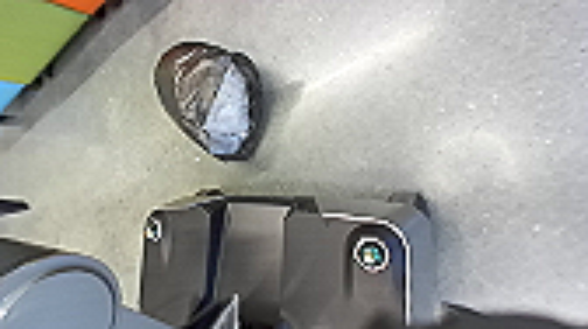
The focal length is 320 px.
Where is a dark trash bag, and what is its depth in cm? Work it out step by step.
Position in the image: (208, 78)
Endpoints: (208, 47), (208, 152)
Apparent size = 152 - 47 = 105 px
Actual size ≈ 26.6 cm
Distance from the camera = focal length * actual size / apparent size = 320 * 26.6 / 105 = 81.1 cm
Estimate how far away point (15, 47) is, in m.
1.24
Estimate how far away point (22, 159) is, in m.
1.76
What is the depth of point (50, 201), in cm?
161.5
